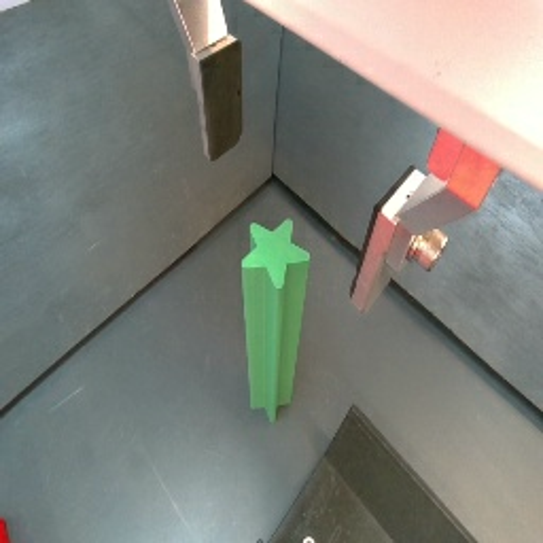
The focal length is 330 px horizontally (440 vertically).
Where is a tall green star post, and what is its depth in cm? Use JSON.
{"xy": [272, 323], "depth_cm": 18.3}
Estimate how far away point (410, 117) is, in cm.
32.5
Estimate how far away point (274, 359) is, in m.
0.21
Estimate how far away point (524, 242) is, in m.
0.28
